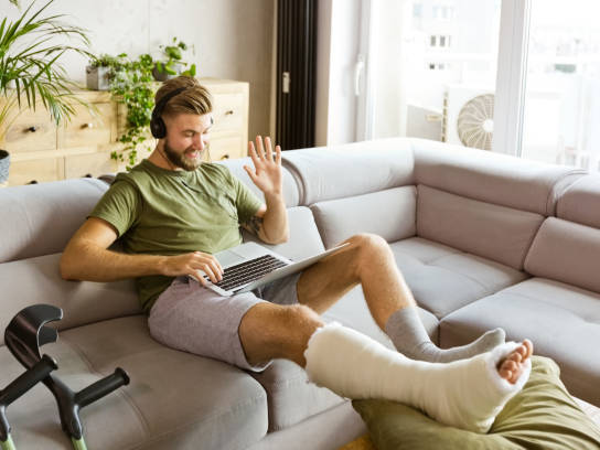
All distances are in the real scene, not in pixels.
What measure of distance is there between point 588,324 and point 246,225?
45.0 inches

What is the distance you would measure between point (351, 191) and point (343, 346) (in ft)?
4.55

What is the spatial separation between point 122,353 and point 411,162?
1.71 meters

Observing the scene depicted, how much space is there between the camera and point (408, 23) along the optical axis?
4229 millimetres

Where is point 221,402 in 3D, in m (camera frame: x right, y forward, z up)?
(-0.19, 1.71, -0.43)

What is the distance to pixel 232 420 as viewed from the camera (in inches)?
67.6

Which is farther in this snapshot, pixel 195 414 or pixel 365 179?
pixel 365 179

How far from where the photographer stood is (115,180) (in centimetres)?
210

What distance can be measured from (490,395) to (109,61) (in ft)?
9.50

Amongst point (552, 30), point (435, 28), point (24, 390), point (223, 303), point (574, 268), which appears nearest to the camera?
point (24, 390)

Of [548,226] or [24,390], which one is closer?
[24,390]

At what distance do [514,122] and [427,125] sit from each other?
27.8 inches

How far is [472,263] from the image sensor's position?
2.73 metres

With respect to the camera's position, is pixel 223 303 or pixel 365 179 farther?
pixel 365 179

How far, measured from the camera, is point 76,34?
387 centimetres

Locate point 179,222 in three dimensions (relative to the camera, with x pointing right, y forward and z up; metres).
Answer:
(-0.36, 2.10, 0.01)

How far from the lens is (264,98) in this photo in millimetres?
4786

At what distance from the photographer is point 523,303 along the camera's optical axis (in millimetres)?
2342

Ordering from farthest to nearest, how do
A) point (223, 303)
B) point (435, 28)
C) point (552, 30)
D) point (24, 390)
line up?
point (435, 28) → point (552, 30) → point (223, 303) → point (24, 390)

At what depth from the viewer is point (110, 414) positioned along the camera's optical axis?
1.60 m

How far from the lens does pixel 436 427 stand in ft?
4.61

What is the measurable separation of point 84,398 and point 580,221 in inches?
74.0

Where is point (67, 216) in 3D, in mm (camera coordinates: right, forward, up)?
(-689, 2105, 25)
